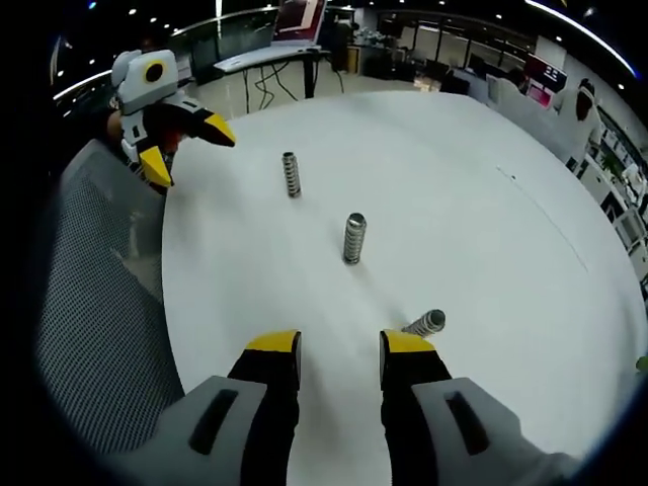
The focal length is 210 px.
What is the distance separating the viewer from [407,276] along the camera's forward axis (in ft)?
0.622

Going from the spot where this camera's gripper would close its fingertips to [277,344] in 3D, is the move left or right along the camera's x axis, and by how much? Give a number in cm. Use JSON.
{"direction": "left", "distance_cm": 3.0}

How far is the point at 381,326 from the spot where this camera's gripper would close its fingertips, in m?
0.053

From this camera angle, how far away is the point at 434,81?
3.012m

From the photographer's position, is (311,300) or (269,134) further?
(269,134)

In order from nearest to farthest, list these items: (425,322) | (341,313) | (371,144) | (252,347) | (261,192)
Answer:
(252,347)
(425,322)
(341,313)
(261,192)
(371,144)

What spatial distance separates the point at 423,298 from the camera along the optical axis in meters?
0.176

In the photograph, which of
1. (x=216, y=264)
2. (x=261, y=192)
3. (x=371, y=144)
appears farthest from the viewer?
(x=371, y=144)

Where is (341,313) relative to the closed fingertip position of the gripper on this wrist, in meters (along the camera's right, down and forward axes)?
(0.004, 0.000, 0.045)

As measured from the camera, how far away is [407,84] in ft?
11.173

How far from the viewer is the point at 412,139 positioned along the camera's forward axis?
14.04 inches

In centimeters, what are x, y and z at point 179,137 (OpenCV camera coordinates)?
(-18.9, -12.6, 19.3)

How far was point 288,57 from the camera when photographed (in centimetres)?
38.6

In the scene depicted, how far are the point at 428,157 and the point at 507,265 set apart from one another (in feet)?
0.713

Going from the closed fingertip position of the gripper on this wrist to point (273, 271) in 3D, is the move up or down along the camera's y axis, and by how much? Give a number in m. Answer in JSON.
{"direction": "up", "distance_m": 0.031}

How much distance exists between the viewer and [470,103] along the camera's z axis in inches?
25.11

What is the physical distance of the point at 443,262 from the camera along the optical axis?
0.198m

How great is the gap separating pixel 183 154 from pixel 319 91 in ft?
9.839

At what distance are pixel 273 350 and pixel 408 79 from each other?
5.029 m

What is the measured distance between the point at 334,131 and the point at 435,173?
0.200m

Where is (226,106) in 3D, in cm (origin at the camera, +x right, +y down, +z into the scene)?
(-152.0, -189.2, 236.6)

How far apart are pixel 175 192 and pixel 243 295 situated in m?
0.236

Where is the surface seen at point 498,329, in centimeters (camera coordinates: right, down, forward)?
(16.3, 8.9, 14.9)

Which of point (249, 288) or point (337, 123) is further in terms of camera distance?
point (337, 123)

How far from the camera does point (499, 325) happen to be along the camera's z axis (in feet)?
0.497

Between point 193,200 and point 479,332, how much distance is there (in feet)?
1.252

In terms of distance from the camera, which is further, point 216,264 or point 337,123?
point 337,123
